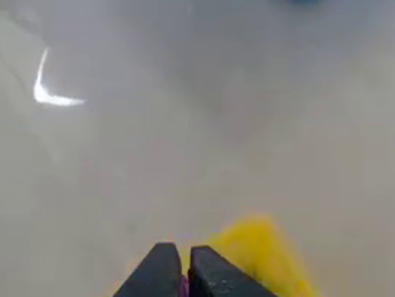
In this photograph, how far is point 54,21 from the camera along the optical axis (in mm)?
336

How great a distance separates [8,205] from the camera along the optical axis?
1.001ft

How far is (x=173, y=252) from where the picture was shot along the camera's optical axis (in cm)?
10.0

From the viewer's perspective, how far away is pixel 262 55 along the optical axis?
11.79 inches

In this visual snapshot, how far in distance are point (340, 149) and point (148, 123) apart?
0.11 meters

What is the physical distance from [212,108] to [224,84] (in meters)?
0.02

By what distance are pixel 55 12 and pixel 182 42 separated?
97 millimetres

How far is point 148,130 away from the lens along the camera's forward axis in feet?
0.98

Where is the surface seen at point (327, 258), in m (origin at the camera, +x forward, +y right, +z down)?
(0.261, 0.068, 0.059)

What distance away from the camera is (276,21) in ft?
1.00

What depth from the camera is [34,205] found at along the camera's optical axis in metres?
0.30

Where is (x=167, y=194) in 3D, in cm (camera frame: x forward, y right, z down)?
(28.7, -1.8, 2.8)

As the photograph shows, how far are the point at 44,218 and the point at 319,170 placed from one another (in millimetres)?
169

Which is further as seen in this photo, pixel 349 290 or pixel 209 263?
pixel 349 290

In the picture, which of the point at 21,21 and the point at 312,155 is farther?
the point at 21,21

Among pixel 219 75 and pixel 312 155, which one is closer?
pixel 312 155

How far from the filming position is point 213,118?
0.29 meters
